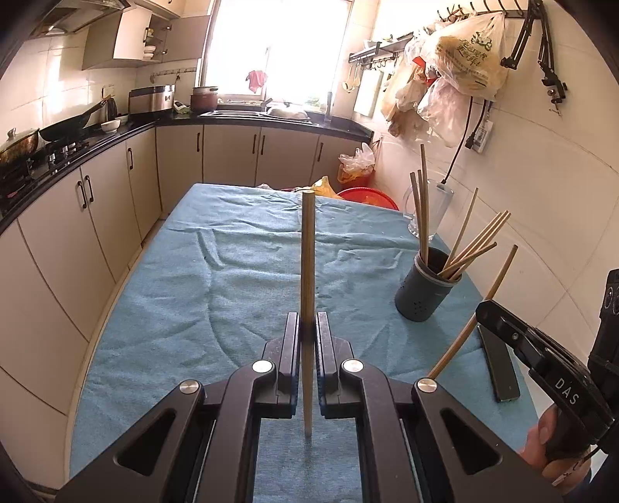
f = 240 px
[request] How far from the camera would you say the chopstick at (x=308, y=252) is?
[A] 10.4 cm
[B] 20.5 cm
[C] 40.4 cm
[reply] A
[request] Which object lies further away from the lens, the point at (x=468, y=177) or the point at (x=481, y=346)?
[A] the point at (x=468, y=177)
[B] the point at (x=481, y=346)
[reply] A
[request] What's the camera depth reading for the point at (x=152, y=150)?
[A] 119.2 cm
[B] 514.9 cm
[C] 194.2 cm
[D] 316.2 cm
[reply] A
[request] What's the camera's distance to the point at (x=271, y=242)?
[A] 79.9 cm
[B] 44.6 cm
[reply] B
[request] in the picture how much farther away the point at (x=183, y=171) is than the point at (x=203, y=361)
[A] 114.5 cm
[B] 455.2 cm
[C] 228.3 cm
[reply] A
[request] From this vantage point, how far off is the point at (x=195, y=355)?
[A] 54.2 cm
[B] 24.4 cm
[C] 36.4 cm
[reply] B
